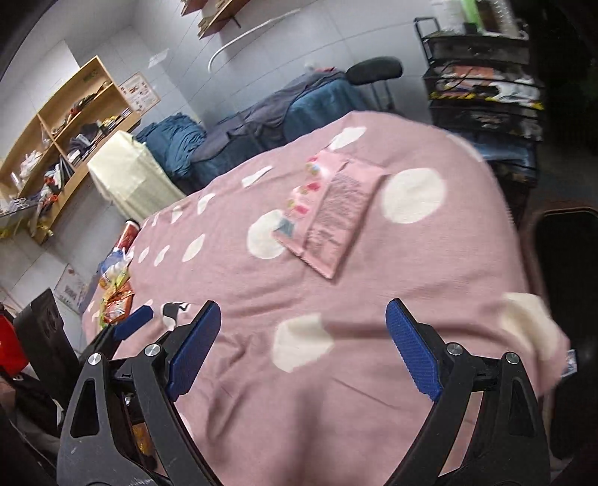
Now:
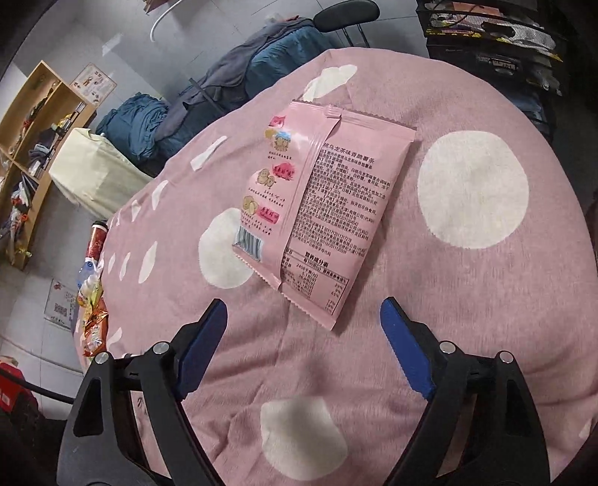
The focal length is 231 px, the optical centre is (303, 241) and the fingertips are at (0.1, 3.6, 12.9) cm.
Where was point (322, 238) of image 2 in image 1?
[330, 222]
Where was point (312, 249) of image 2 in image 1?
[324, 228]
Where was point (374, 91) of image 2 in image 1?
[372, 145]
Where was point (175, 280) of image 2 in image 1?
[223, 255]
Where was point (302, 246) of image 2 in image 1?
[318, 226]
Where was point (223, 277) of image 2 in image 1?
[264, 252]
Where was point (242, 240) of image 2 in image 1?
[282, 226]
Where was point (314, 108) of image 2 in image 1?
[334, 155]
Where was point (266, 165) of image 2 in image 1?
[303, 184]
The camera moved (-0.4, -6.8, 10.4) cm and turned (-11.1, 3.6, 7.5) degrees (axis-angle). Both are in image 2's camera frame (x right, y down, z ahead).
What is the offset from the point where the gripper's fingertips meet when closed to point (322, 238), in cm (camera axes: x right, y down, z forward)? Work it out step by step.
In image 1: (330, 222)
Lens distortion: small
Corrected for the turn = (330, 222) rotated by (11.1, -3.6, -7.5) degrees = (310, 173)
Disparity in y = 173 - 238 = -65 px
Pixels from centre = 173 - 241 = -68 px
Depth = (focal length · move down - pixels from centre · move ahead) / disparity = (231 · (-6.8) - (-68) · 10.4) / (-65) = (-1570.8 - (-707.2)) / (-65) = -863.6 / (-65) = 13.3 cm
Right of the camera = (x - centre x) · depth / focal length = (322 - 303) · 13.3 / 231 = 1.1 cm
Down from the camera = (y - centre y) · depth / focal length = (238 - 241) · 13.3 / 231 = -0.2 cm
Offset = (right, down, depth) - fingertips = (1.1, -0.2, 13.3) - (0.1, 3.6, 12.9) = (1.0, -3.8, 0.4) cm
Between the fingers? no
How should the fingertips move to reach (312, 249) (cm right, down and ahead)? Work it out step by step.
In image 1: (324, 228)
Lens distortion: small
Corrected for the turn = (324, 228) rotated by (11.1, -3.6, -7.5) degrees = (305, 180)
Disparity in y = 180 - 249 = -69 px
Pixels from centre = 180 - 241 = -61 px
Depth = (focal length · move down - pixels from centre · move ahead) / disparity = (231 · (-6.8) - (-61) · 10.4) / (-69) = (-1570.8 - (-634.4)) / (-69) = -936.4 / (-69) = 13.6 cm
Right of the camera = (x - centre x) · depth / focal length = (312 - 303) · 13.6 / 231 = 0.5 cm
Down from the camera = (y - centre y) · depth / focal length = (249 - 241) · 13.6 / 231 = 0.5 cm
Offset = (right, down, depth) - fingertips = (0.5, 0.5, 13.6) - (0.1, 3.6, 12.9) = (0.4, -3.1, 0.7) cm
Between the fingers? no
